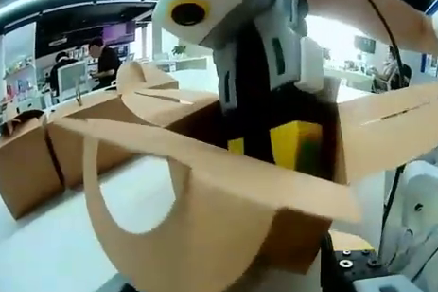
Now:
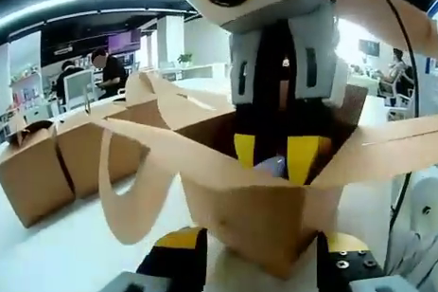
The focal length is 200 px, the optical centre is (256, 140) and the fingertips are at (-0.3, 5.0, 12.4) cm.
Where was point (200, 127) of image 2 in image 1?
[183, 121]
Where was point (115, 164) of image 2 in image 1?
[105, 153]
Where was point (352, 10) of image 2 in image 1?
[335, 7]
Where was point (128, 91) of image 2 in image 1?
[119, 81]
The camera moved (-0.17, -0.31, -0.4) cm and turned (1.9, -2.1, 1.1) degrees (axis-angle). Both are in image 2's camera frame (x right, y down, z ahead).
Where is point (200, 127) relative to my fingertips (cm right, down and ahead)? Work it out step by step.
Same point in image 1: (183, 121)
Lens distortion: small
With the camera's turn undone = (183, 121) rotated by (-1.9, 2.1, -1.1) degrees = (191, 129)
Shift in x = 191 − 200 = -9 px, too small to triangulate
Depth by eye ≈ 14.1 cm
Right of the camera ≈ -4.1 cm
Down from the camera ≈ -1.0 cm
From the fingertips = (right, down, depth) − fingertips = (-4.1, -1.0, 14.1) − (-0.3, 5.0, 12.4) = (-3.8, -6.0, 1.7) cm
Between the fingers? no
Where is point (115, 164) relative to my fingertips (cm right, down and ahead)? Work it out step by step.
Same point in image 1: (105, 153)
Lens distortion: too large to triangulate
Depth by eye ≈ 19.7 cm
Right of the camera ≈ -17.0 cm
Down from the camera ≈ 2.9 cm
From the fingertips = (right, down, depth) − fingertips = (-17.0, 2.9, 19.7) − (-0.3, 5.0, 12.4) = (-16.7, -2.1, 7.3) cm
Between the fingers? no
